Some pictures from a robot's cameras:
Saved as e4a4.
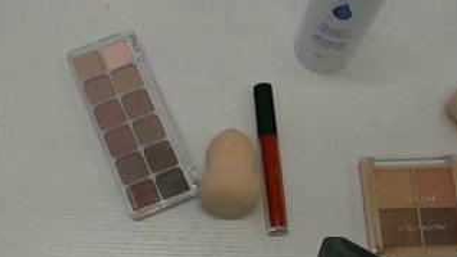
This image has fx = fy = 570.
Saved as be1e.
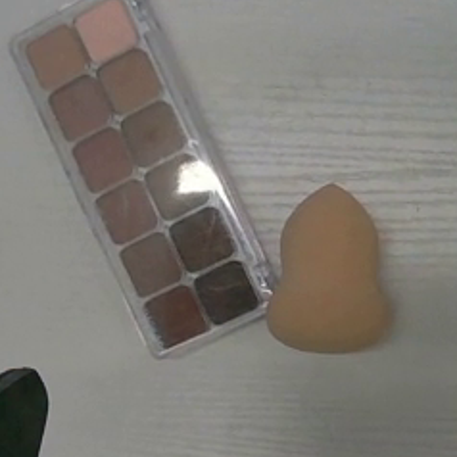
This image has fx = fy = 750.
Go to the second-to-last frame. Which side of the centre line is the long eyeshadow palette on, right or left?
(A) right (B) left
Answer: B
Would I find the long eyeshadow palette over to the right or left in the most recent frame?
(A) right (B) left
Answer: B
